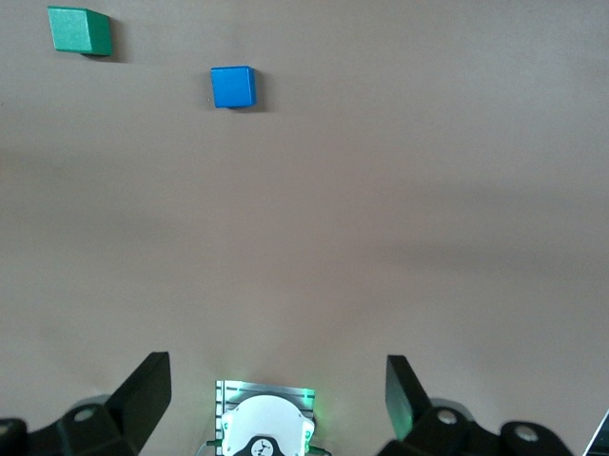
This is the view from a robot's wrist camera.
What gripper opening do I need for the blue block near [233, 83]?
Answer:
Approximately 0.05 m.
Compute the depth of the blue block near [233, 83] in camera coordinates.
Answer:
Approximately 0.48 m.
